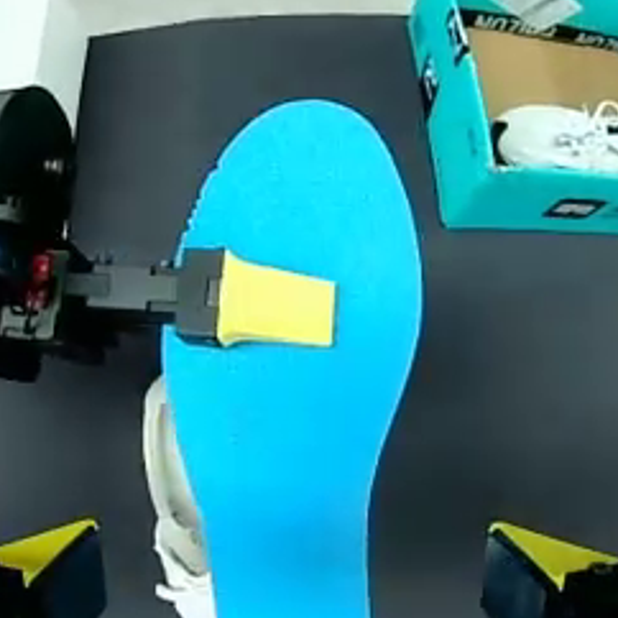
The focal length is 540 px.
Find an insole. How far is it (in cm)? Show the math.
Pixel: (284, 425)
Opposite edges: (170, 401), (387, 432)
Apparent span = sqrt((387 - 170)^2 + (432 - 401)^2) = 219 px
True span ≈ 7.4 cm
Depth = focal length * true span / apparent span = 540 * 7.4 / 219 = 18.2 cm
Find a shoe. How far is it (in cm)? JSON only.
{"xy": [550, 136], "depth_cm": 49.4}
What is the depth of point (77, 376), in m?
0.528
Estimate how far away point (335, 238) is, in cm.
18.5
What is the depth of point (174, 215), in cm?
55.2
